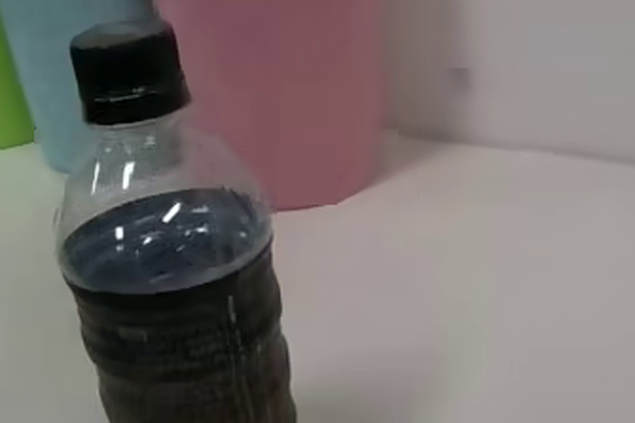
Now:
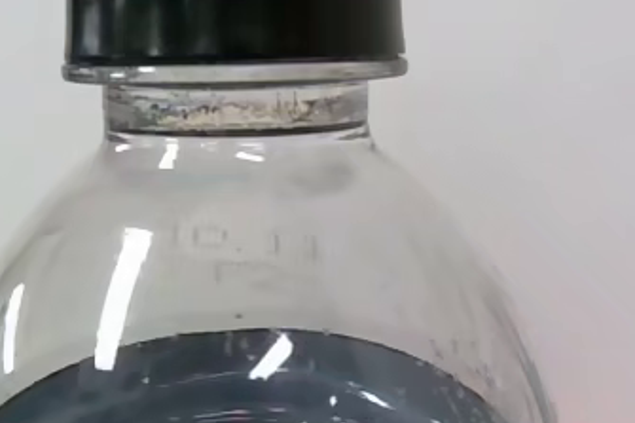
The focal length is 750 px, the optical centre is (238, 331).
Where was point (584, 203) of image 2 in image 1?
out of view
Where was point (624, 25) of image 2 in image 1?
out of view
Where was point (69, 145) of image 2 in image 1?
out of view
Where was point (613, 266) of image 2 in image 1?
out of view
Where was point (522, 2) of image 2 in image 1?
out of view
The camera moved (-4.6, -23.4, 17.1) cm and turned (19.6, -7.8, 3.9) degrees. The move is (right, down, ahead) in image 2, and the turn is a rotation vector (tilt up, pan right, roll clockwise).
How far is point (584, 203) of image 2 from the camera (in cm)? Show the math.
Match in image 1: out of view, so can't triangulate
Depth by eye: about 36.2 cm
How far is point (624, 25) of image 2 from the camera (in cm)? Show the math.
Match in image 1: out of view, so can't triangulate
Depth by eye: about 32.6 cm
